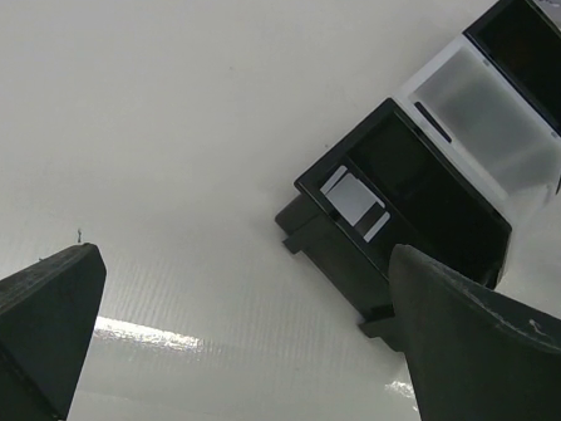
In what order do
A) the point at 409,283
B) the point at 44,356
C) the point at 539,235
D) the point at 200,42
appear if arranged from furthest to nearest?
1. the point at 539,235
2. the point at 200,42
3. the point at 409,283
4. the point at 44,356

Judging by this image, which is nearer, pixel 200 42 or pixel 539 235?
pixel 200 42

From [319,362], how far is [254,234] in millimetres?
108

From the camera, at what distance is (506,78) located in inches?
17.48

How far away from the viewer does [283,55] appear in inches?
18.46

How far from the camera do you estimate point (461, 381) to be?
0.099 m

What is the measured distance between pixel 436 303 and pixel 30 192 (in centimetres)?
31.1

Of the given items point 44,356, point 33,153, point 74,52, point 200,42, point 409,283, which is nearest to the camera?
point 44,356

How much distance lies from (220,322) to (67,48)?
0.251 m

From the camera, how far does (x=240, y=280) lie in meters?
0.372

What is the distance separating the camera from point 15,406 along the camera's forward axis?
0.099 metres

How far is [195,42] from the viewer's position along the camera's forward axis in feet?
1.439

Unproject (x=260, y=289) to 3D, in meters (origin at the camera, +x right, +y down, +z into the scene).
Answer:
(-0.016, 0.059, 0.376)

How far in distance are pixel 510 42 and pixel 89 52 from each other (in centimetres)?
37.5

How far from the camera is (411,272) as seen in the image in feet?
0.433

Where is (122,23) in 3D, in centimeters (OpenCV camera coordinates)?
(-13.7, -16.2, 41.9)

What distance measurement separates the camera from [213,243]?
375 millimetres

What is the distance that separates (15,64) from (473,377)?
396 mm

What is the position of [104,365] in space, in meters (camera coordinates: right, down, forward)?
(-0.115, 0.100, 0.320)

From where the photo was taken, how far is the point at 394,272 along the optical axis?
5.83 inches

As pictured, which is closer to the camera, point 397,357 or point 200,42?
point 397,357

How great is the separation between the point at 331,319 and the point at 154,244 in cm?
14.7

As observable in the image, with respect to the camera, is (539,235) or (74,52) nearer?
(74,52)
